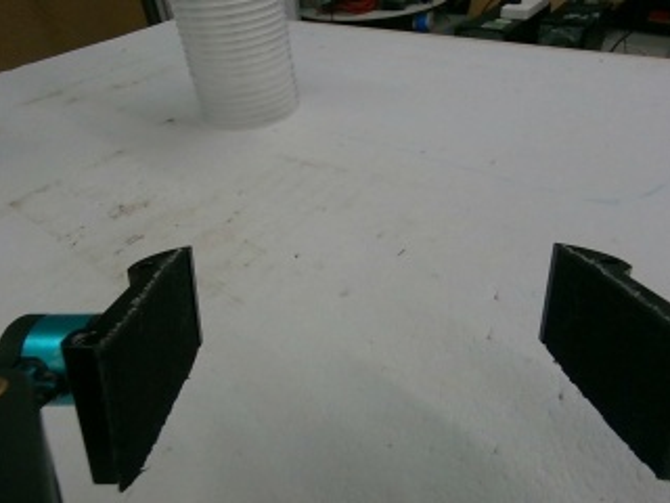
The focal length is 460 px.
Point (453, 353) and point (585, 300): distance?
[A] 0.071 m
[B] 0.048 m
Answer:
[A]
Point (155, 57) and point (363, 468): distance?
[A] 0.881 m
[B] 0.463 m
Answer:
[B]
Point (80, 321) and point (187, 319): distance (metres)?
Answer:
0.023 m
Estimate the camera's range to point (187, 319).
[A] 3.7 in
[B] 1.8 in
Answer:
[A]
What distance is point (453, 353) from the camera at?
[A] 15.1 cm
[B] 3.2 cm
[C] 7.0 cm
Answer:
[A]
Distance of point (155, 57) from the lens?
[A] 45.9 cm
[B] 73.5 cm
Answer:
[A]
